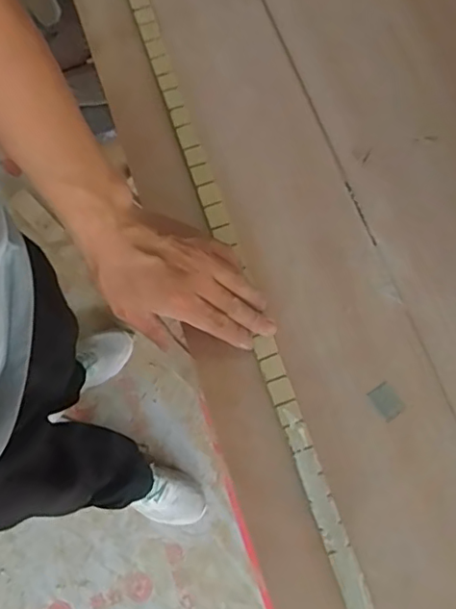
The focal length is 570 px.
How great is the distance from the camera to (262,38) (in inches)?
23.89

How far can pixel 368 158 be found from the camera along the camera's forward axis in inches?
22.56

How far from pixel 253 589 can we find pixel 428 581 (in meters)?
0.771

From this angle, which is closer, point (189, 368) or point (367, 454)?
point (367, 454)

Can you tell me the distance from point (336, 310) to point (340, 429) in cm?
10.7

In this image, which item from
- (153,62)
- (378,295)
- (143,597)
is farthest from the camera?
(143,597)

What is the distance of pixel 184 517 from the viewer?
1133mm

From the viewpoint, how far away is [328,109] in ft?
1.929

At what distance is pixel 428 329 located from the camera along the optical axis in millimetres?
519

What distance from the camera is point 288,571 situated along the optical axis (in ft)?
1.507

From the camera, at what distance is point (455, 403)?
0.500m

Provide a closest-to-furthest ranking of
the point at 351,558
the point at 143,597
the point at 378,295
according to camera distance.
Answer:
the point at 351,558 < the point at 378,295 < the point at 143,597

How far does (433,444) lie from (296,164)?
0.293 metres

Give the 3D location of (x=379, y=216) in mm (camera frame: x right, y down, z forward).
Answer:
(147, -85, 551)

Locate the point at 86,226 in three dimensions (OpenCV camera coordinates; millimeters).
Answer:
(-107, -59, 427)

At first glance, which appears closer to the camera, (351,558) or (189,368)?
(351,558)

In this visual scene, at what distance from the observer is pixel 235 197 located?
21.79 inches

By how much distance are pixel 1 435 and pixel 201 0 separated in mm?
494

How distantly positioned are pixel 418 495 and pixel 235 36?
49.0 cm

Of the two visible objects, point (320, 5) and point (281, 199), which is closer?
point (281, 199)

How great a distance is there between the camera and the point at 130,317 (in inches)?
18.44

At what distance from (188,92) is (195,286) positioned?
0.781ft

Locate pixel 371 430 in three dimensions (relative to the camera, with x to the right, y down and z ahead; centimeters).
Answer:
(12.5, 10.9, 49.4)
